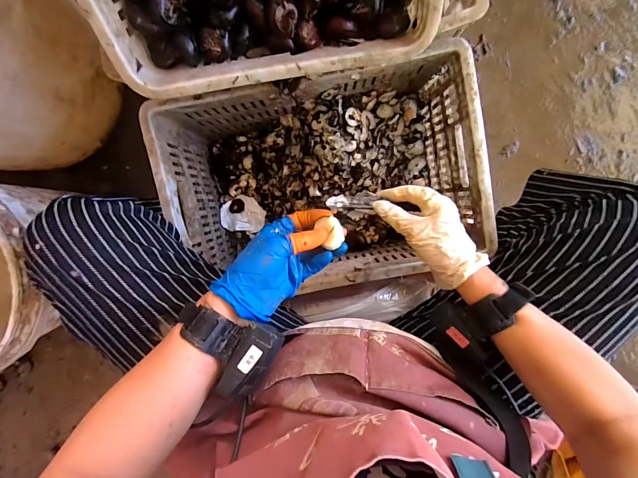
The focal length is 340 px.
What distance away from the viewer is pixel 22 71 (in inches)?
18.11

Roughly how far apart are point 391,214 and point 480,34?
594 millimetres

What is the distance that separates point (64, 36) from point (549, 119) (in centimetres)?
92.5

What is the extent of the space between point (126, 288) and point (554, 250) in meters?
0.49

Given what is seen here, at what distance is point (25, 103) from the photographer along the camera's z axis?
486 millimetres

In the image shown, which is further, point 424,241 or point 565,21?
point 565,21

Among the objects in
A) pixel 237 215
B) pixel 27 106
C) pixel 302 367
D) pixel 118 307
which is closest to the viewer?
pixel 302 367

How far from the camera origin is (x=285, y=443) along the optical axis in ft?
0.83

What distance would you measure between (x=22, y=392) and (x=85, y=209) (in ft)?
2.53

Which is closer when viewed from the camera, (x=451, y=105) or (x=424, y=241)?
(x=424, y=241)

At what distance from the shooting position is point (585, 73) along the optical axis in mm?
720

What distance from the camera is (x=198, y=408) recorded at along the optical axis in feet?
1.04

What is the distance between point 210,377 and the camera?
1.033 feet

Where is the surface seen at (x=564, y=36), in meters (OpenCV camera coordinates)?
(0.519, -0.427, 0.713)

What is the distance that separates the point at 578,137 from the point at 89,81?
99.7cm

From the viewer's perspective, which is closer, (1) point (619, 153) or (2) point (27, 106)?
(2) point (27, 106)

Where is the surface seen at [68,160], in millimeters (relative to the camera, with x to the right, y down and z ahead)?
(-501, -158, 675)

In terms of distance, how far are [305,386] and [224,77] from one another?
1.110 feet

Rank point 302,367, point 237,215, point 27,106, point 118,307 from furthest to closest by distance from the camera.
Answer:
point 237,215 > point 27,106 > point 118,307 > point 302,367

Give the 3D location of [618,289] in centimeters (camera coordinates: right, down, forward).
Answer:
(31.6, 5.4, 35.6)

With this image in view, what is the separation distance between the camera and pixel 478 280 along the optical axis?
1.148ft

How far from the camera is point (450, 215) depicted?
377 mm

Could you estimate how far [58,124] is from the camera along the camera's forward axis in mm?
571
